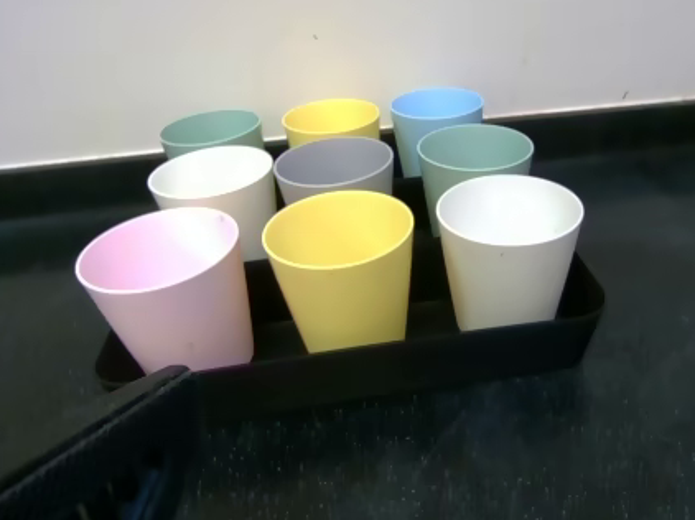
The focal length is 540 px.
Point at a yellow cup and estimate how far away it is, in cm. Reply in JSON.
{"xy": [338, 269], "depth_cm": 23.6}
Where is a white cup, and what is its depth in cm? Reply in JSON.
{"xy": [511, 250], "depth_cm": 24.7}
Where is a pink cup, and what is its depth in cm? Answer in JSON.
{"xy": [168, 287], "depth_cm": 22.9}
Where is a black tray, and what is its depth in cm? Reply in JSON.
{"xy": [580, 325], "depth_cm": 27.3}
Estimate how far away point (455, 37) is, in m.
0.442
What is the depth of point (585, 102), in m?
0.494
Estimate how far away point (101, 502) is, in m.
0.081
